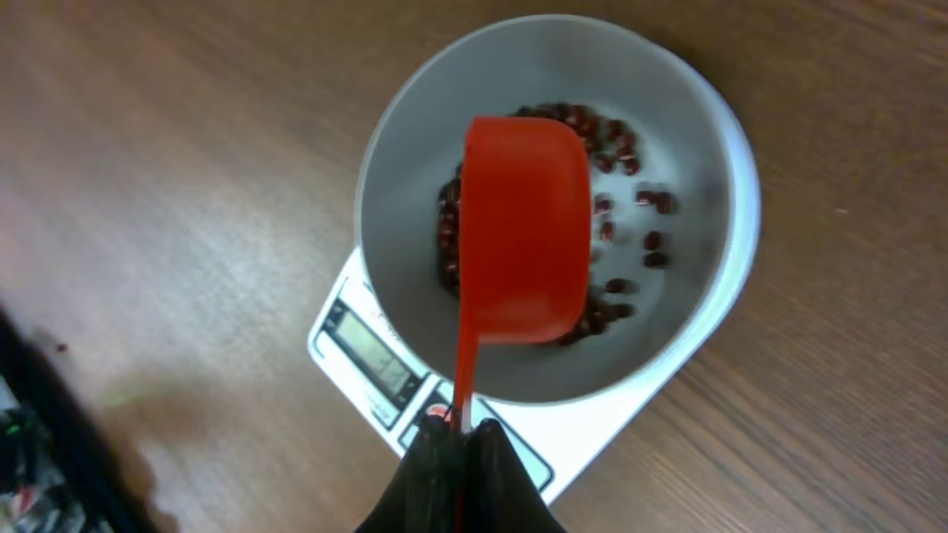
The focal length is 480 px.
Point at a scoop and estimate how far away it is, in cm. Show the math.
Pixel: (525, 171)
Edges: (460, 273), (586, 278)
Size in pixels = sqrt((586 - 460)^2 + (278 - 273)^2) = 126 px
True size ≈ 2.6 cm
Distance = focal length * true size / size in pixels = 480 * 2.6 / 126 = 9.9 cm
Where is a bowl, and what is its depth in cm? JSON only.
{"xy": [548, 58], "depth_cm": 16.1}
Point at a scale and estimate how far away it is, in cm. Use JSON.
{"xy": [396, 391], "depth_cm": 24.8}
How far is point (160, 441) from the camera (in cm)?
35.8
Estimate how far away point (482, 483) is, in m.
0.068
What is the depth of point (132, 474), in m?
0.373
